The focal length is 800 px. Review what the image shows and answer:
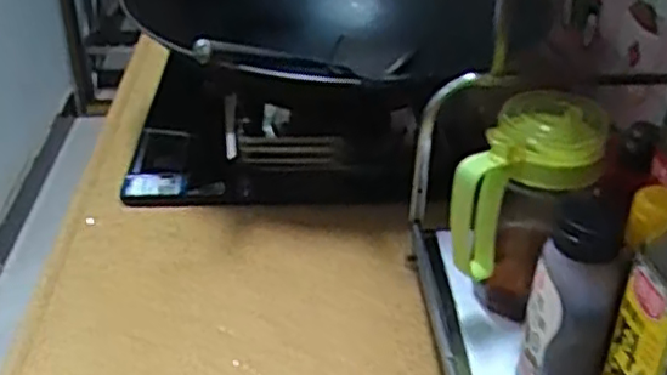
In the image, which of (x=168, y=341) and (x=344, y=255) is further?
(x=344, y=255)

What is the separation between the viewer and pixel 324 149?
2.758ft

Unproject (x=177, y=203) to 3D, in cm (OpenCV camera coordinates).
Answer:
(-15.5, 1.6, 79.4)

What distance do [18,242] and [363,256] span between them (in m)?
1.246

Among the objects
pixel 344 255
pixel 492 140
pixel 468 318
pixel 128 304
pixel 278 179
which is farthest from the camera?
pixel 278 179

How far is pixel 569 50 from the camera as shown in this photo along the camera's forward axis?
3.030 ft

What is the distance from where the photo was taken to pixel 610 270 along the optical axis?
0.464 metres

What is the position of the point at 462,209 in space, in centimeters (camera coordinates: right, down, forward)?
(8.6, 1.5, 54.0)

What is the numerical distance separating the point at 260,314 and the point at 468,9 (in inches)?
18.78

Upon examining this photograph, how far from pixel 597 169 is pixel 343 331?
0.235m

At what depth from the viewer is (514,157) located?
52.6 centimetres

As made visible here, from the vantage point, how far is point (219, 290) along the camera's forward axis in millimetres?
686

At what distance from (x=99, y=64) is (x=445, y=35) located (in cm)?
209.0

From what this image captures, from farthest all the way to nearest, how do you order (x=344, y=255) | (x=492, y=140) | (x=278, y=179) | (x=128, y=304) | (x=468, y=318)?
(x=278, y=179)
(x=344, y=255)
(x=128, y=304)
(x=468, y=318)
(x=492, y=140)

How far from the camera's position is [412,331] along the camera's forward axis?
2.110ft

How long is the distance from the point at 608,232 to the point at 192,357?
0.322 m

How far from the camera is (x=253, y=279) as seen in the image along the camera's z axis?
27.47 inches

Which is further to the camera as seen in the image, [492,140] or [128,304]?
[128,304]

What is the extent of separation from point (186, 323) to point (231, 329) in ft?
0.125

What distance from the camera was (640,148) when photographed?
58.9 cm

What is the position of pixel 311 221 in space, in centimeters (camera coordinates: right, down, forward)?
(-2.2, 3.4, 78.9)

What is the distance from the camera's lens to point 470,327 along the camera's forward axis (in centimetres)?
59.5

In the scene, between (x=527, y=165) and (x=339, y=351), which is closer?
(x=527, y=165)
